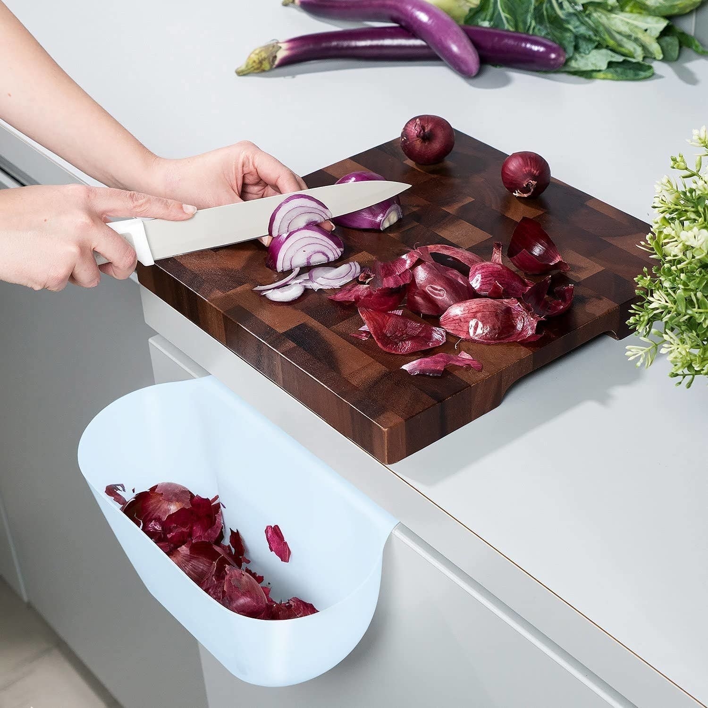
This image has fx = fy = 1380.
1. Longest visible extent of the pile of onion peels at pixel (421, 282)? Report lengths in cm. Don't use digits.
Twenty-one centimetres.
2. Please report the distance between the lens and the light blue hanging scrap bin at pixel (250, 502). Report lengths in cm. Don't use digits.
One hundred five centimetres.
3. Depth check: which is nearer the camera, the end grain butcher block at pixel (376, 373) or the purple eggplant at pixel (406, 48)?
The end grain butcher block.
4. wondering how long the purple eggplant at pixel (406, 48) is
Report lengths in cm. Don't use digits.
Thirty centimetres.
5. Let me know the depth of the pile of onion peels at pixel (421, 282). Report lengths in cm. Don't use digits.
Ninety-six centimetres.
